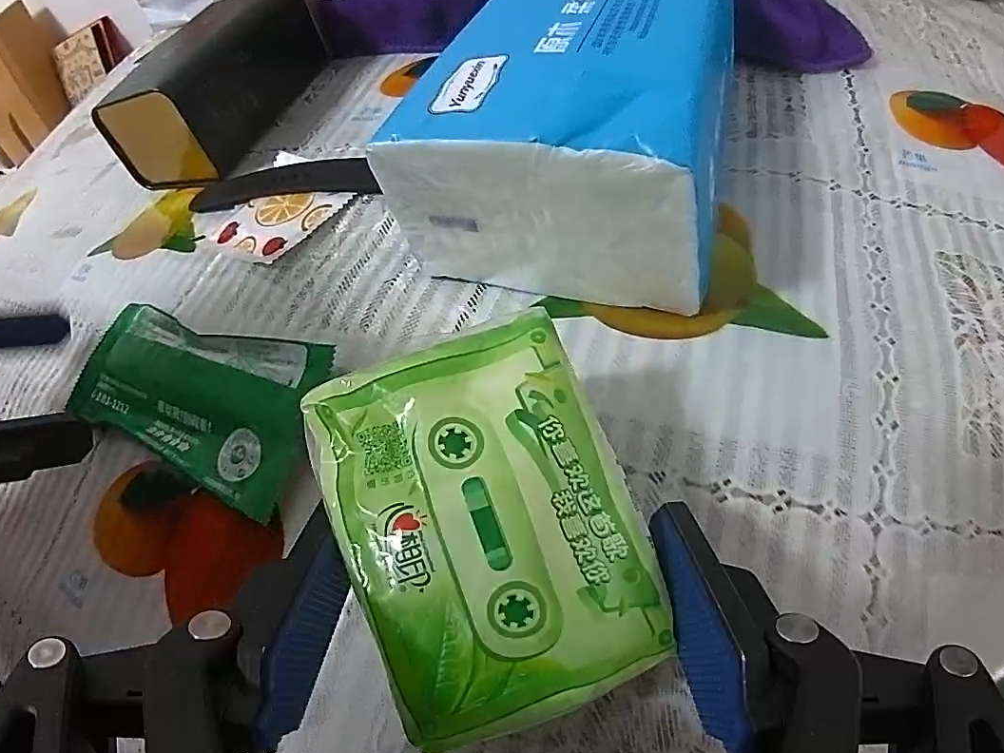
**Question:** Is the light green tissue pack's width bigger than 1 inch?
A: Yes
B: No
**Answer:** A: Yes

**Question:** Estimate the true distance between the light green tissue pack at pixel <493, 545> and the purple towel at pixel <784, 26>.
A: 6 inches
B: 10 inches
**Answer:** B: 10 inches

